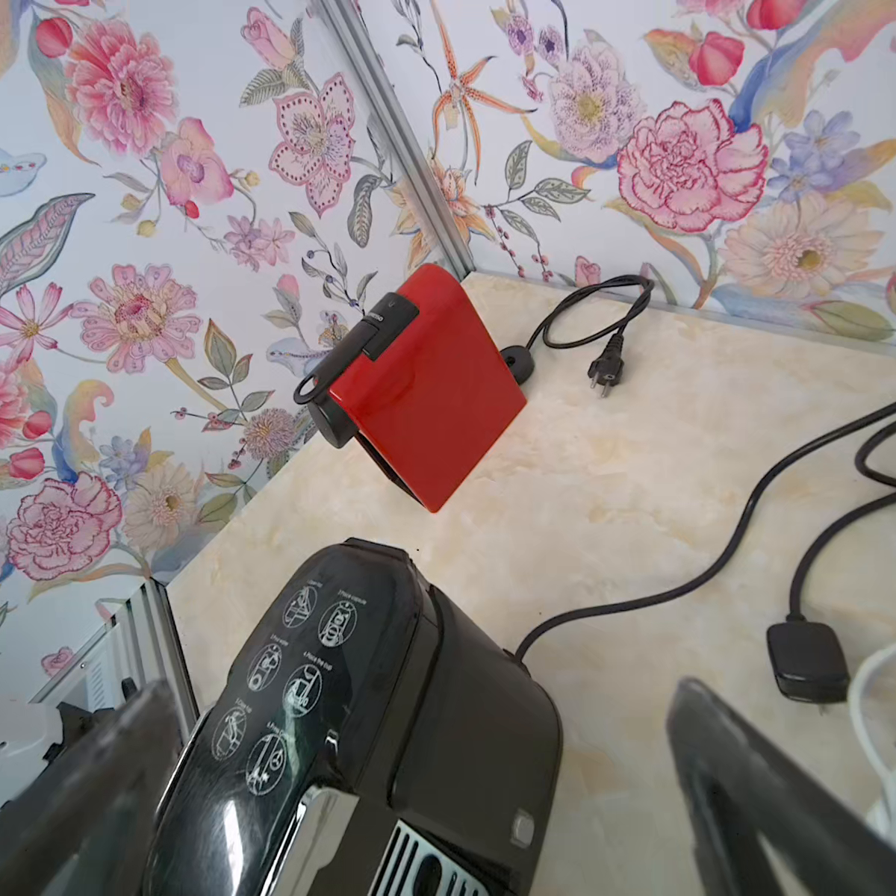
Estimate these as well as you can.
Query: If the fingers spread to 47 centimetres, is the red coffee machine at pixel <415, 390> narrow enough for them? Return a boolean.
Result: true
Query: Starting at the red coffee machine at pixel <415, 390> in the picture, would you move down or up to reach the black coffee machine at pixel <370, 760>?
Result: down
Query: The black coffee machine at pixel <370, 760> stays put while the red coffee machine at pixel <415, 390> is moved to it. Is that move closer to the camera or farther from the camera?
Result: closer
